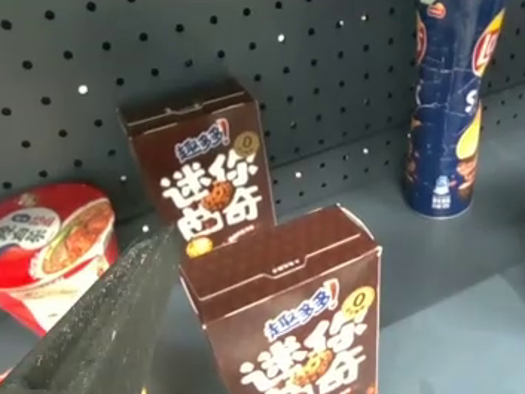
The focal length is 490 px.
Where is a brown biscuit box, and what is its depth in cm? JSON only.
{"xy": [283, 287], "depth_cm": 21.3}
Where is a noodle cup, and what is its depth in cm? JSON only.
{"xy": [36, 252], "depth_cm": 30.3}
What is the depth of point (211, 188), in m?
0.363
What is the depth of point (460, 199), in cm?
44.8
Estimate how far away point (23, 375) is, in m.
0.075
